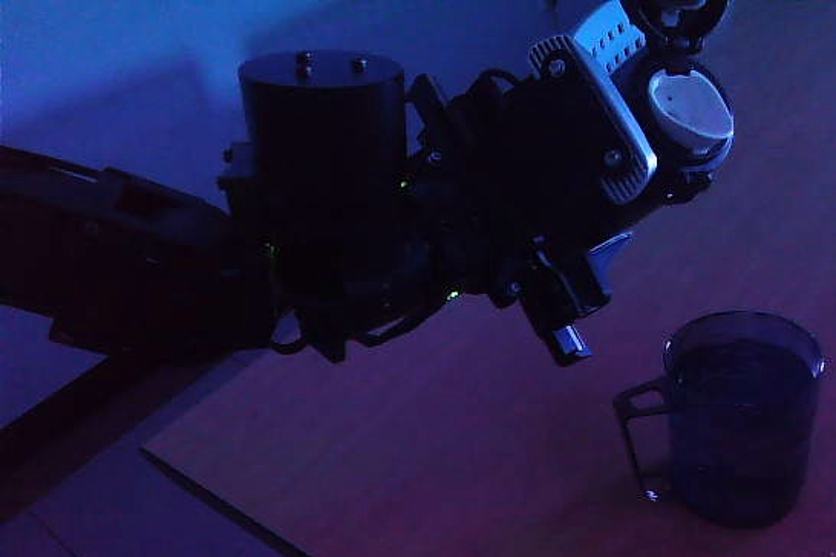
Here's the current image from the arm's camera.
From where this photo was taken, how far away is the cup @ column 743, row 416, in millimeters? It's about 339 millimeters away.
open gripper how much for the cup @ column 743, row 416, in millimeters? Close to 100 millimeters.
